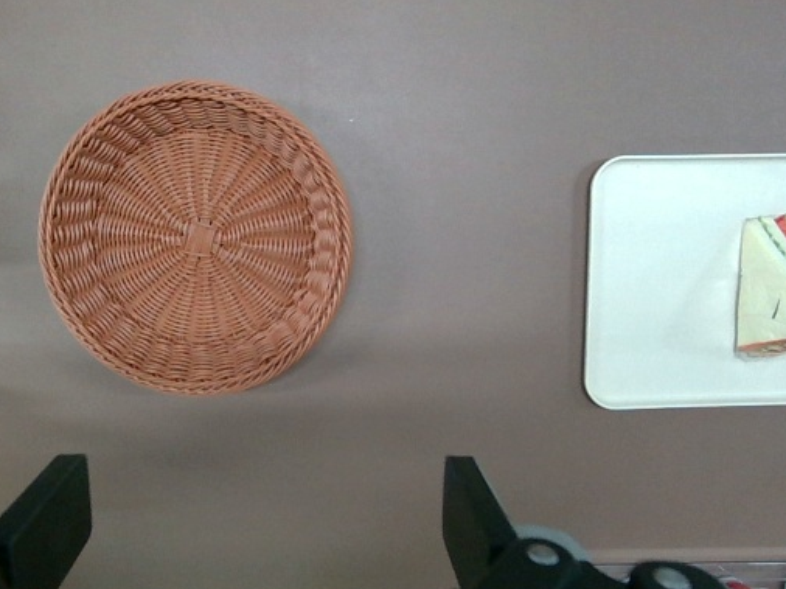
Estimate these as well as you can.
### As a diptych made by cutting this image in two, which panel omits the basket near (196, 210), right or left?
right

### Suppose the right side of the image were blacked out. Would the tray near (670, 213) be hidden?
yes

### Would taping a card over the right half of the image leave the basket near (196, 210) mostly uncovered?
yes

